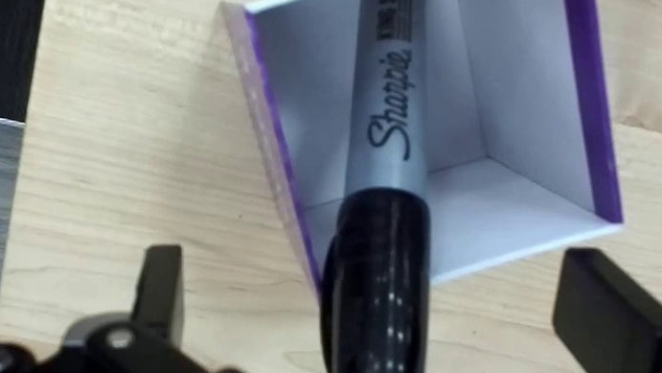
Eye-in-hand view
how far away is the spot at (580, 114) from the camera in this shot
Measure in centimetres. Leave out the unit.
18.9
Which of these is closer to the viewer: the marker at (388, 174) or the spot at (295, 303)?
marker at (388, 174)
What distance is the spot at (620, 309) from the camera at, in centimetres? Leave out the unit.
14.2
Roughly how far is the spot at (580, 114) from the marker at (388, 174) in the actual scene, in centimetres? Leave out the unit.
5.3
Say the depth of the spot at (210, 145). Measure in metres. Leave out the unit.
0.242
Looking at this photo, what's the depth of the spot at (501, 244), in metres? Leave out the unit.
0.190
